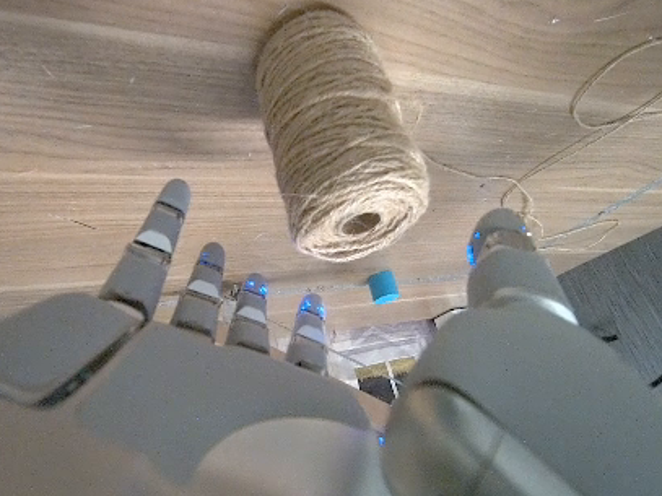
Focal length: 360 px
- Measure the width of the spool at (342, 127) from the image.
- 0.063 m
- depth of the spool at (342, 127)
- 0.158 m
